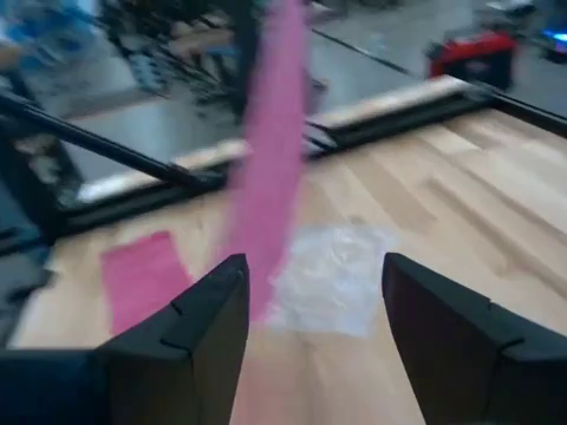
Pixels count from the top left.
<question>Please tell me how far I should go up or down in the gripper's own frame to center on the red-pink cloth at pixel <145, 276>. Reply in plain English.</question>
<answer>Approximately 18.1 cm down.</answer>
<question>What's the approach distance from the fingertips to the red-pink cloth at pixel <145, 276>? Reply in plain English.</question>
<answer>Approximately 30.8 cm.</answer>
<question>If I wanted my jaws lined up with the red-pink cloth at pixel <145, 276>, how far would I slide sideways? Reply in plain English.</question>
<answer>About 17.6 cm to the left.</answer>
